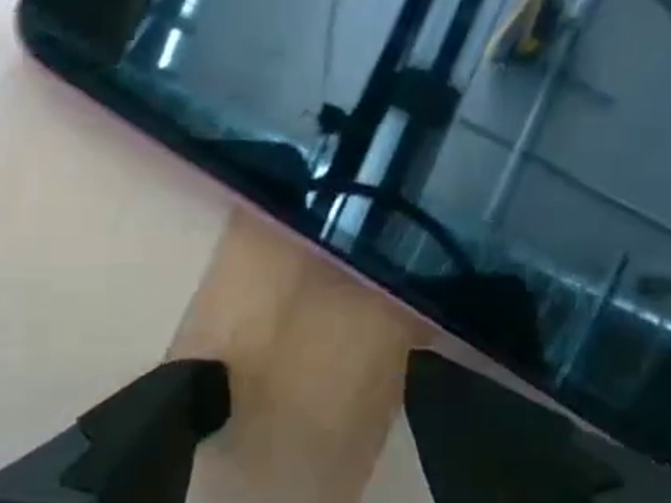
What's the depth of the point at [539, 474] in this frame? Answer in cm. Digits only. 6.9
Taking 20 centimeters as the threshold, is the black glossy phone at [421, 219] beyond it from the camera? Write 1 for yes and 0 for no. 0
Camera-to-point at [366, 220] range? Answer in cm. Digits only. 11.0
What's the camera's distance to the point at [273, 502]? Answer in cm. Digits only. 11.3
Tell me the distance from the viewpoint to the point at [297, 268]. Answer in cm. Digits only. 11.2
What's nearer the camera in this picture, the point at [567, 48] or the point at [521, 404]? point at [521, 404]
Say the depth of the point at [367, 374]. Answer in cm. Digits only. 11.6
Please determine how far apart the black glossy phone at [421, 219] and the point at [273, 502] are. Answer in cm. Digits only. 6.4
